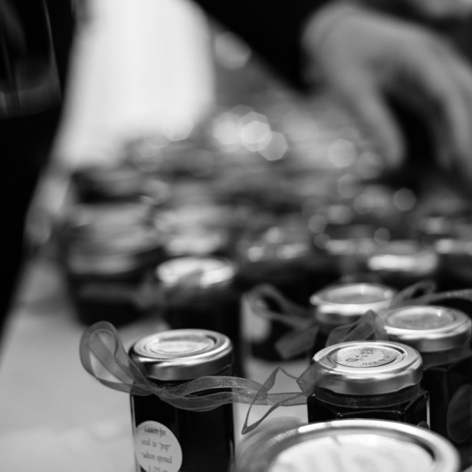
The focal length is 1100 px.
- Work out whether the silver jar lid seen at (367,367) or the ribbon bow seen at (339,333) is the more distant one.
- The more distant is the ribbon bow.
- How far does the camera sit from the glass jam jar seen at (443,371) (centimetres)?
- Approximately 47.6 cm.
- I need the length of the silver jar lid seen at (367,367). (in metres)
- Around 0.042 m long.
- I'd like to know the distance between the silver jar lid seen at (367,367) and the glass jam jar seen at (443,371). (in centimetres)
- About 5.7 cm apart.
